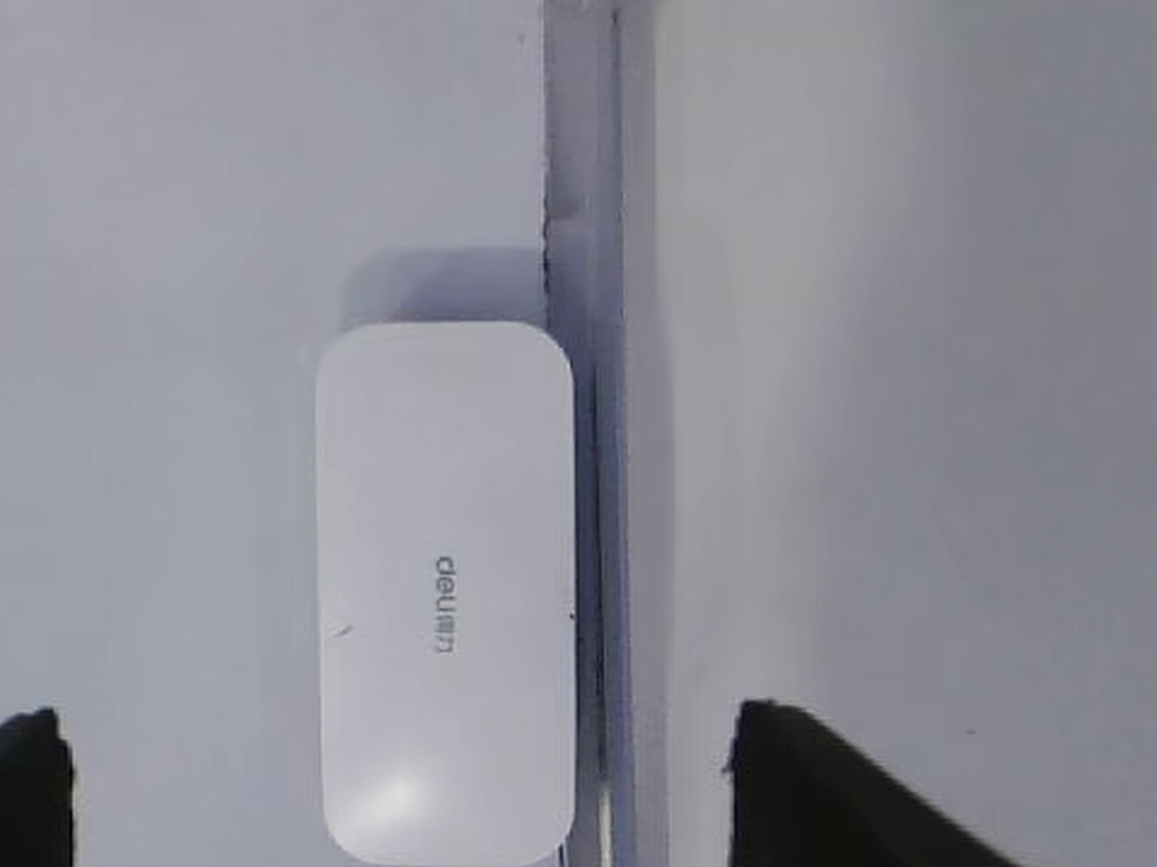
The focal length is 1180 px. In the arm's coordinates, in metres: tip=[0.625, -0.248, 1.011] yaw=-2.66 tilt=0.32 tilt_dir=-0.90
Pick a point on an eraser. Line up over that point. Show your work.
Eraser: at (445, 595)
Spot straight below the gripper: (423, 575)
Offset right in the picture ≈ 0.004 m
Offset up in the picture ≈ -0.005 m
Picture right, in the arm's axes = (cos(yaw), sin(yaw)) = (cos(-2.66), sin(-2.66)) = (-0.886, -0.463)
Picture up, in the arm's axes = (-sin(yaw), cos(yaw)) = (0.463, -0.886)
Move = offset right × picture right + offset up × picture up = 0.004 × (-0.886, -0.463) + (-0.005) × (0.463, -0.886) = (-0.006, 0.003) m
Target = tip + move = (0.625, -0.248) + (-0.006, 0.003) = (0.619, -0.245) m
Length of the move = √((-0.006)² + 0.003²) = 0.007 m
Lined up to begin with (within 0.02 m)? 0.007 < 0.02, so yes
